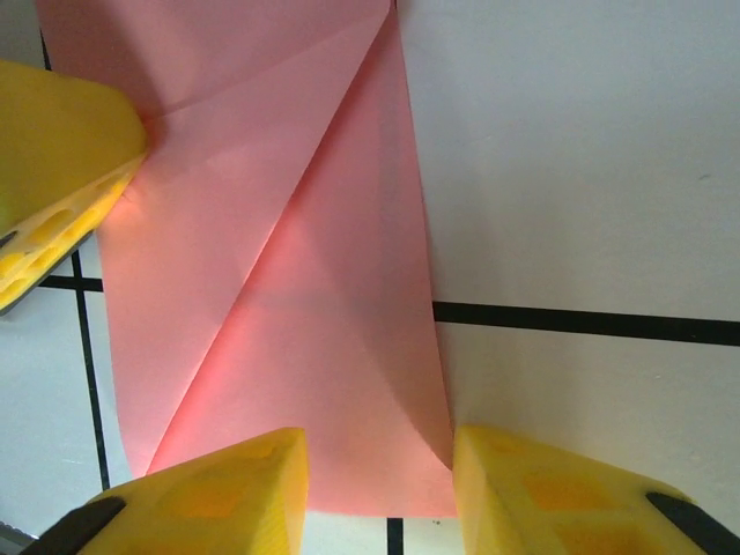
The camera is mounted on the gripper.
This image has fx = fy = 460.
My fingers vs the paper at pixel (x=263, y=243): how far apart, left to right? Give it in centimetres. Roughly is fine.
My estimate is 3cm left.
